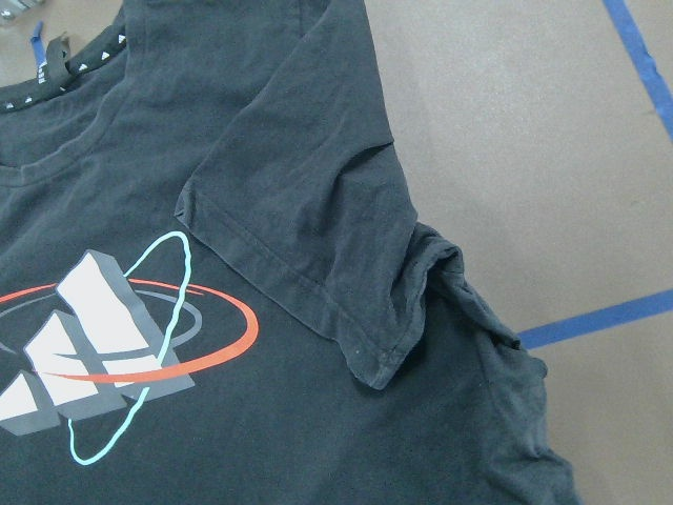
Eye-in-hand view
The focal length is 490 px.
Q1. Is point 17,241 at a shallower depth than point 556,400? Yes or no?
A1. no

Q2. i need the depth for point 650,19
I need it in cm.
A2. 27.0 centimetres, roughly.

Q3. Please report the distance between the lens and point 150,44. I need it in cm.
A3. About 36.6 centimetres from the camera.

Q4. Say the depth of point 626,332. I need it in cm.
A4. Around 24.5 centimetres.

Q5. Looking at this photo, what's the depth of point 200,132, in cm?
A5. 34.1 centimetres or so.

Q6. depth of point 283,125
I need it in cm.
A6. 31.5 centimetres from the camera.

